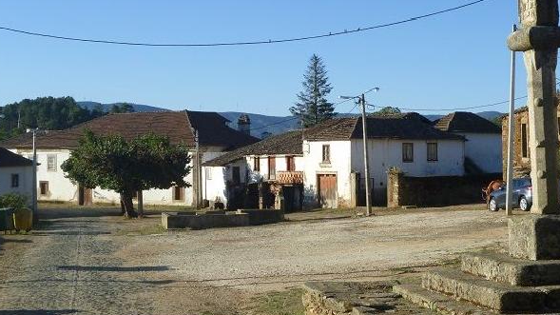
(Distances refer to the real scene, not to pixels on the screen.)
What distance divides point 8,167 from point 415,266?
163 ft

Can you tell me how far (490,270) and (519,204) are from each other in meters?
26.4

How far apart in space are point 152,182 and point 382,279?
34571 millimetres

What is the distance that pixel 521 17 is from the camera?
961 cm

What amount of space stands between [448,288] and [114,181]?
39.9 meters

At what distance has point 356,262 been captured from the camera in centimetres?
1943

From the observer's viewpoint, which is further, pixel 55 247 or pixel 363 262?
pixel 55 247

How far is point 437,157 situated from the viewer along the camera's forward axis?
52.1 metres

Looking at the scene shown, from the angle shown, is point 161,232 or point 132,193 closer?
point 161,232

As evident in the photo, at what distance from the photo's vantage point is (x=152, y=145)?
161ft

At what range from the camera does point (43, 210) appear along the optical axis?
57644 mm

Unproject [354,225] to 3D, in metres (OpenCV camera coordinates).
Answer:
(3.09, 2.82, 33.02)

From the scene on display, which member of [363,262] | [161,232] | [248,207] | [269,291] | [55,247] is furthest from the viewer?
[248,207]

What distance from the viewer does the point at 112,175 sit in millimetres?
47436

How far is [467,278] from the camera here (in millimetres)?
9163

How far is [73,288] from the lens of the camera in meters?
16.0

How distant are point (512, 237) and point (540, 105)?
158 centimetres

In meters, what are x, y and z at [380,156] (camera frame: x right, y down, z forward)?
(6.34, -0.06, 49.78)

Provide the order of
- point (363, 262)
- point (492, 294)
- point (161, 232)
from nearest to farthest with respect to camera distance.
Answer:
1. point (492, 294)
2. point (363, 262)
3. point (161, 232)

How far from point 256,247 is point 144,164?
24045 mm

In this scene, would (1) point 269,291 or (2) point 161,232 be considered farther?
(2) point 161,232

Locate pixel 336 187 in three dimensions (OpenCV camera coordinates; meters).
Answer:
(3.58, 1.88, 50.49)

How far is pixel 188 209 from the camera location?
5686 centimetres
